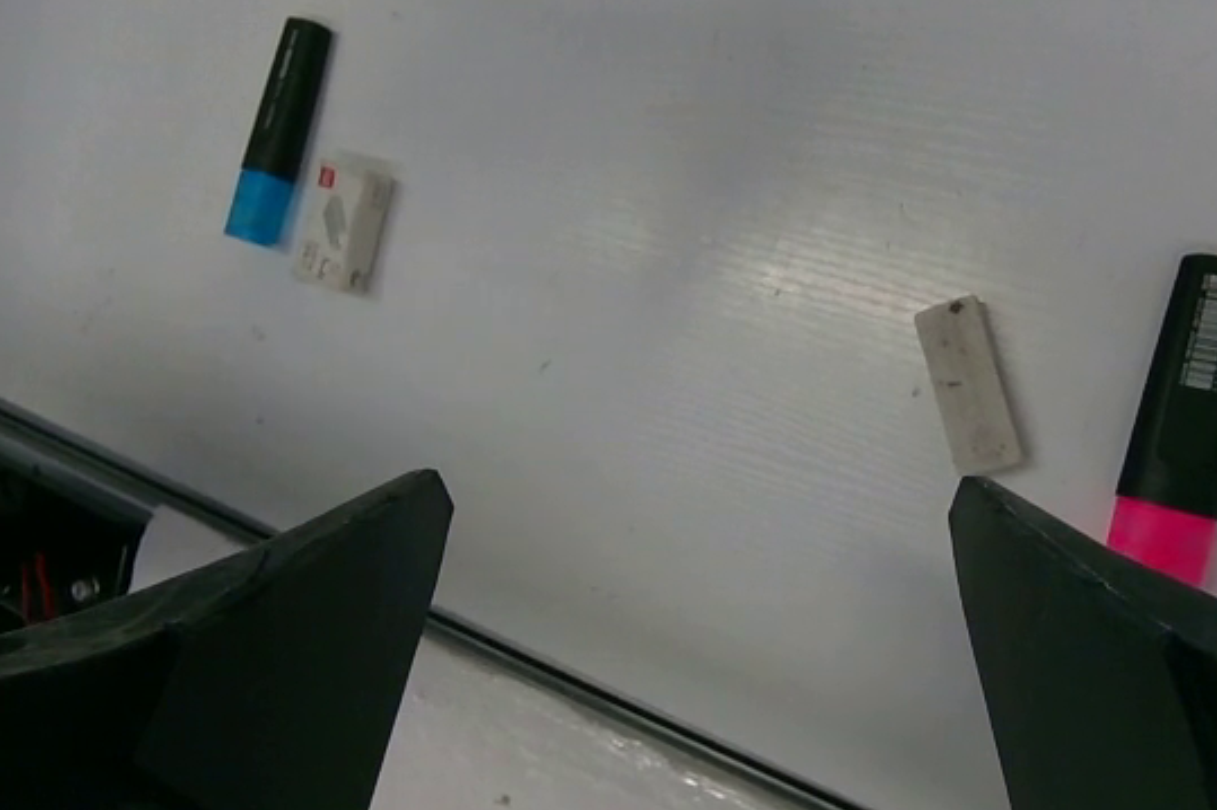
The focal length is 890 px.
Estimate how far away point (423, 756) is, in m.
0.356
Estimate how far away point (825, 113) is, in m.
0.307
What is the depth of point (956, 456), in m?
0.274
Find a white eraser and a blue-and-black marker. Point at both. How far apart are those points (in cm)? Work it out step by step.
White eraser: pixel (951, 330), depth ≈ 27.6 cm
Blue-and-black marker: pixel (294, 82), depth ≈ 39.8 cm
Gap across the image ≈ 29.1 cm
Depth gap = 39.8 - 27.6 = 12.2 cm
Total distance = sqrt(gap across the image^2 + depth gap^2) = sqrt(29.1^2 + 12.2^2) = 31.6 cm
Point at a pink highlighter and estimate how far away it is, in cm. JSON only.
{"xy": [1202, 366], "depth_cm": 24.5}
